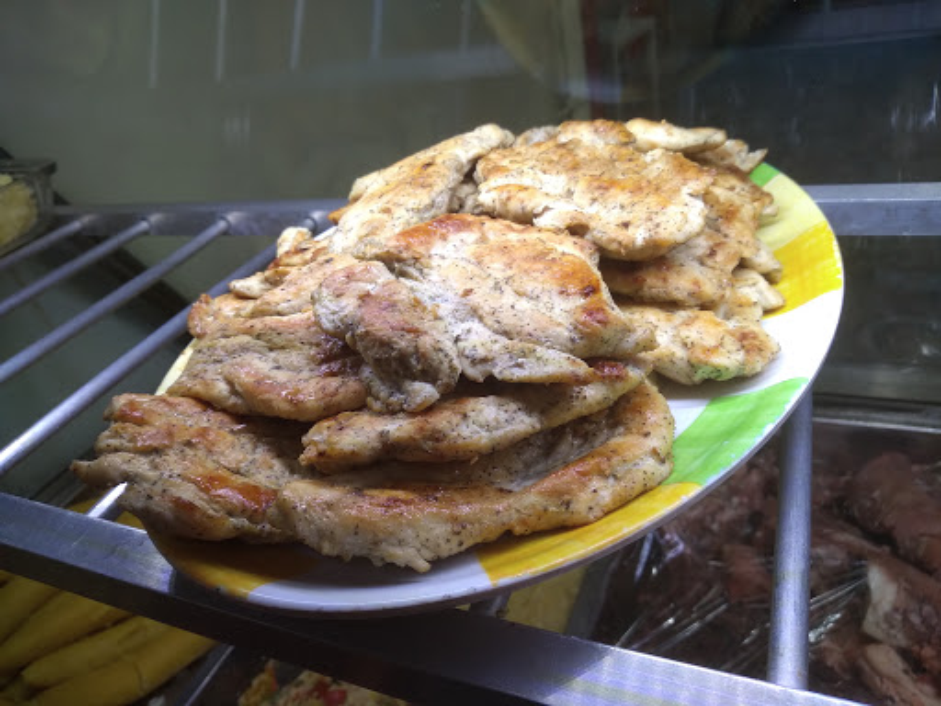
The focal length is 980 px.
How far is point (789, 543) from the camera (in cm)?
40.1
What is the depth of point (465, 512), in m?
0.34
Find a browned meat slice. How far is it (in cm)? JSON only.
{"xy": [487, 489], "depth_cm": 35.0}
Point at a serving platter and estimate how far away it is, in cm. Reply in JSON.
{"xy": [554, 552], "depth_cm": 32.3}
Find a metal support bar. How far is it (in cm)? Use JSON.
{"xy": [794, 556], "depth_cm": 39.3}
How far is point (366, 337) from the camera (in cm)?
35.9
